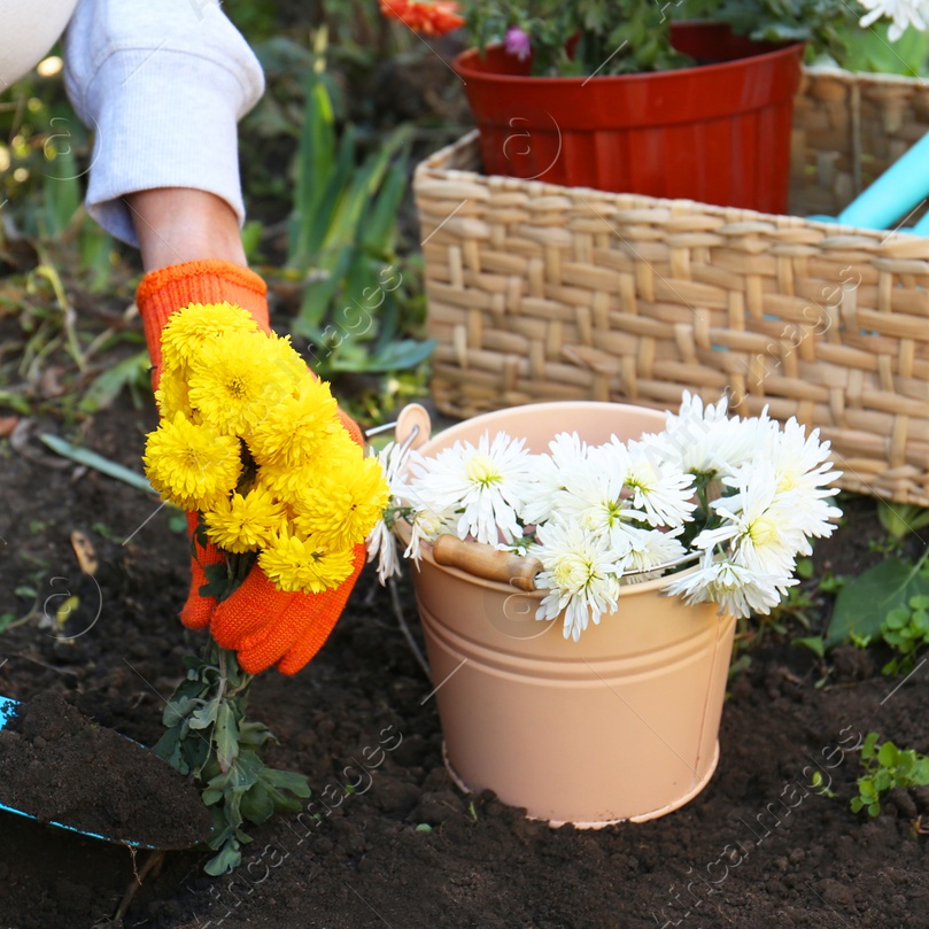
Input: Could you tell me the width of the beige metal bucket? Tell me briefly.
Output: Probably around 13.6 centimetres.
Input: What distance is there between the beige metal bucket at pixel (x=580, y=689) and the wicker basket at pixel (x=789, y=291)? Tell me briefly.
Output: I'd say 26.9 centimetres.
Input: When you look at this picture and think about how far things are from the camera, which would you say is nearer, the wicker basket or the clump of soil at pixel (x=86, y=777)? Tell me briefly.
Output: The clump of soil is closer to the camera.
